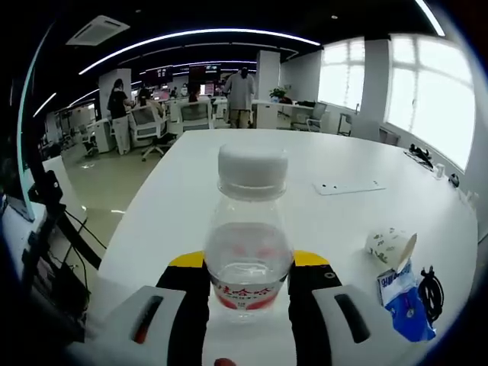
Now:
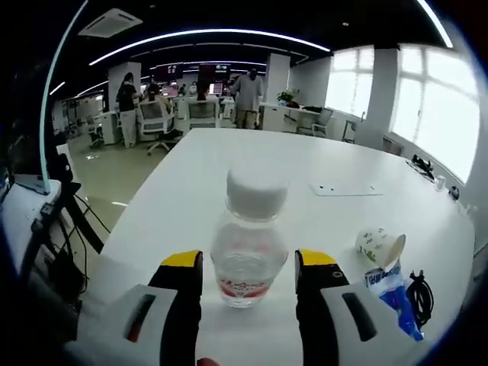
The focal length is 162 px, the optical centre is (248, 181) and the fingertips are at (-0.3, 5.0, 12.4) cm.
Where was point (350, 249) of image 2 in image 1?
[359, 251]
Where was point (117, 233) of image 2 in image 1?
[114, 246]
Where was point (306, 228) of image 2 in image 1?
[312, 232]
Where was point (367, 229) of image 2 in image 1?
[376, 229]
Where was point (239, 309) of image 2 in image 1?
[242, 325]
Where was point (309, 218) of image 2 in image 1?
[315, 220]
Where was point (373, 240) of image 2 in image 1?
[384, 242]
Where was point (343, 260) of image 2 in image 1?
[352, 263]
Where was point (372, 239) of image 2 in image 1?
[383, 241]
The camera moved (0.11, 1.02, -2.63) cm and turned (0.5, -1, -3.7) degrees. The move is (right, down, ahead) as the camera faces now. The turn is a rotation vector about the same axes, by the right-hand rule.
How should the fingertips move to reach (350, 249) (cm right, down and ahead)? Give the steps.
Same point in image 1: (359, 251)
Lens distortion: too large to triangulate
Depth by eye ≈ 23.5 cm
Right of the camera ≈ 18.8 cm
Down from the camera ≈ 12.7 cm
Offset = (right, down, depth) - fingertips = (18.8, 12.7, 23.5) - (-0.3, 5.0, 12.4) = (19.1, 7.7, 11.1) cm
If I closed now, would that point be between the fingertips? no
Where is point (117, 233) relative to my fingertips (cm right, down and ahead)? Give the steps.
Same point in image 1: (114, 246)
Lens distortion: too large to triangulate
Depth by eye ≈ 21.4 cm
Right of the camera ≈ -24.4 cm
Down from the camera ≈ 9.8 cm
Offset = (right, down, depth) - fingertips = (-24.4, 9.8, 21.4) - (-0.3, 5.0, 12.4) = (-24.1, 4.8, 9.0) cm
If I closed now, would that point be between the fingertips? no
